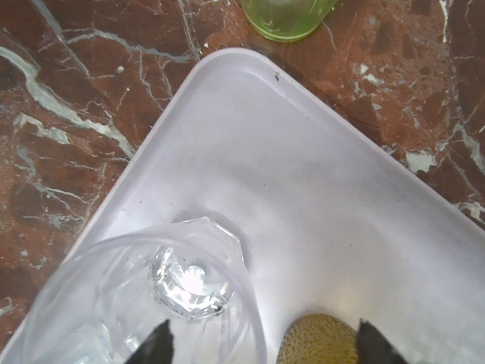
> Determine whether the tray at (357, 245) is within 2 inches of the end-effector fingertips.
no
